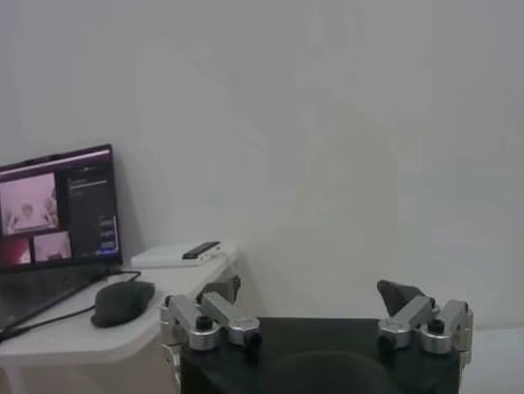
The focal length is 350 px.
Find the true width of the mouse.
0.079 metres.
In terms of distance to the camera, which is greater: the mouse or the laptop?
The laptop.
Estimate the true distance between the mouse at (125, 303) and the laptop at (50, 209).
0.449 metres.
